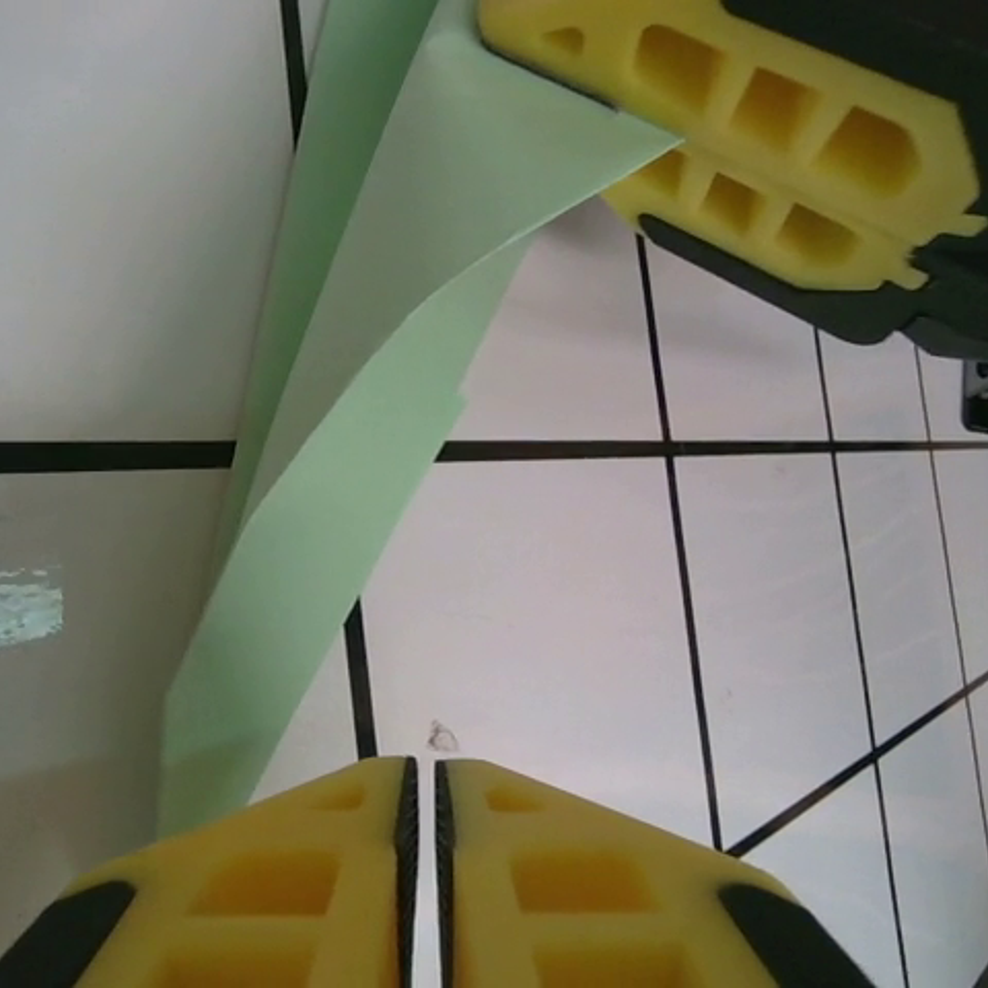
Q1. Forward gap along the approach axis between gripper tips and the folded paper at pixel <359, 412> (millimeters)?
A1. 60 mm

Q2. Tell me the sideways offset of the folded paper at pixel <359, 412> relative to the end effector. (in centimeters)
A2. 1.1 cm left

